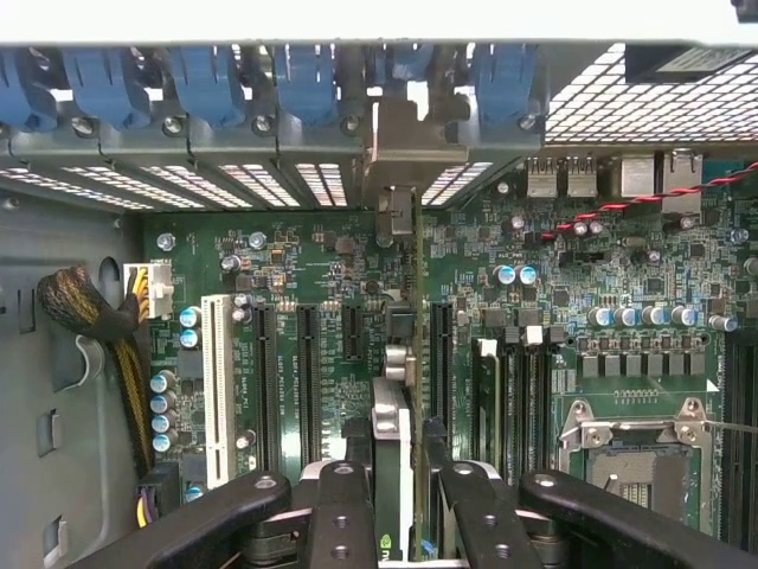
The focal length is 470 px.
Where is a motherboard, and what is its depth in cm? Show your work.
Location: (575, 337)
Opposite edges: (151, 361), (726, 361)
Span in the image = 726 - 151 = 575 px
Actual span: about 27.4 cm
Distance = focal length * actual span / span in the image = 470 * 27.4 / 575 = 22.4 cm
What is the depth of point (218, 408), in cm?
20.4
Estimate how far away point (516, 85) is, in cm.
9.3
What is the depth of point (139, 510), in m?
0.19
